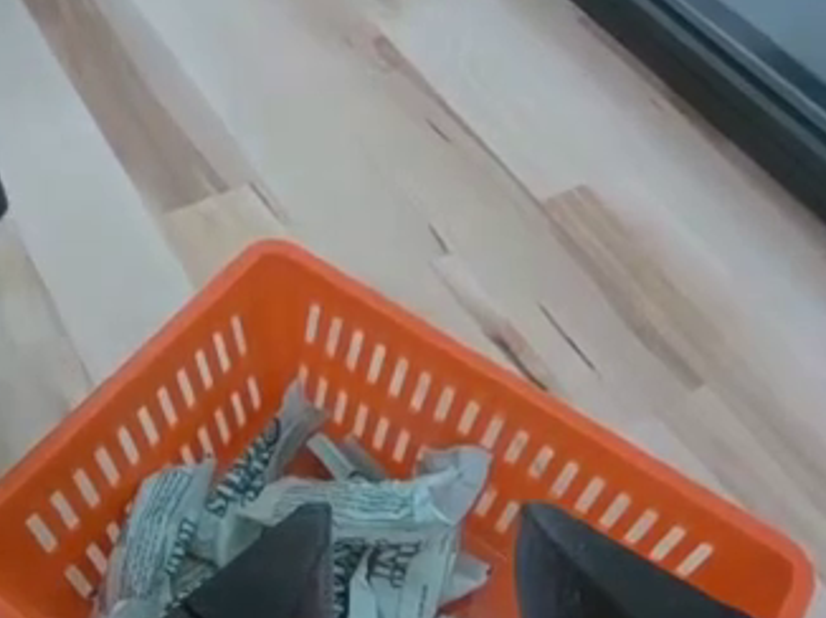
Does the end effector have to travel left to line up with the orange tray at (x=285, y=322)? Yes.
How much farther forward along the approach axis is the orange tray at (x=285, y=322) than the fingertips (cm)? Around 12.2 centimeters to go.
